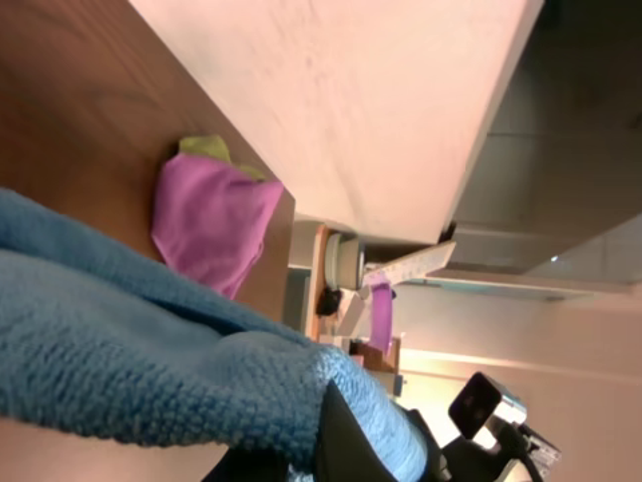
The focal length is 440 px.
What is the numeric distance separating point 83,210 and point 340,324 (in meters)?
1.15

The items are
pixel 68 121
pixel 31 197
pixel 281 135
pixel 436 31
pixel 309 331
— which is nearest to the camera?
pixel 31 197

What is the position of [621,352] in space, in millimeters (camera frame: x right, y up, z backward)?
(1761, -657, -2629)

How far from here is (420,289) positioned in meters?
2.98

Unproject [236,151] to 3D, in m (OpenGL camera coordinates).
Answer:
(-0.134, 0.139, -0.674)

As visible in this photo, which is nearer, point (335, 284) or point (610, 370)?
point (335, 284)

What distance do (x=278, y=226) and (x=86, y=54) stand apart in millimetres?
612

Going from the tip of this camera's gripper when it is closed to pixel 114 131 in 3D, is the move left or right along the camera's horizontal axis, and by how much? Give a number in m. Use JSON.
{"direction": "left", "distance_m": 0.184}

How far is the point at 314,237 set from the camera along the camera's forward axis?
4.339 feet

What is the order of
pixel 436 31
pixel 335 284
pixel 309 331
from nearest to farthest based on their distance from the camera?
pixel 436 31
pixel 309 331
pixel 335 284

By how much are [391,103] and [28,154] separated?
1.506 feet

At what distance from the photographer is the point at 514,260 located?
213.5 centimetres

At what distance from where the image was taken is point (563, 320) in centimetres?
274.0

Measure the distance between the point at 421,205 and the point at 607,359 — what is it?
226.8 centimetres

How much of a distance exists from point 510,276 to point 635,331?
106.5 centimetres

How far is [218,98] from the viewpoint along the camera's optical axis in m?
0.60

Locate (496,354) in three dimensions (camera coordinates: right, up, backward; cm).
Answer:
(112.2, -72.4, -283.4)

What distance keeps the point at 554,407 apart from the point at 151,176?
2.95 meters

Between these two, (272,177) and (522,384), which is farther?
(522,384)

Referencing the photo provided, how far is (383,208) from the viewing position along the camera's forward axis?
1123 millimetres

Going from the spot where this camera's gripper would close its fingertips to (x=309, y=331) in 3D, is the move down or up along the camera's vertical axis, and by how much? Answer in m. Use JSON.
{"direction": "down", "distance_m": 0.225}

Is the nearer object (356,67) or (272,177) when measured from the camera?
(356,67)

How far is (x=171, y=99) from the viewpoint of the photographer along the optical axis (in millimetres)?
482

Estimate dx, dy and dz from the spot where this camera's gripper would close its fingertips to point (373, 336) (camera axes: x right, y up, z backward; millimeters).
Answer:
(224, -365, -1734)

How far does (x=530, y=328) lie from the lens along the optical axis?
109.88 inches

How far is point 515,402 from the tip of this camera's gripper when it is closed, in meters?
0.25

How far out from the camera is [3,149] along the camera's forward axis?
27.7 cm
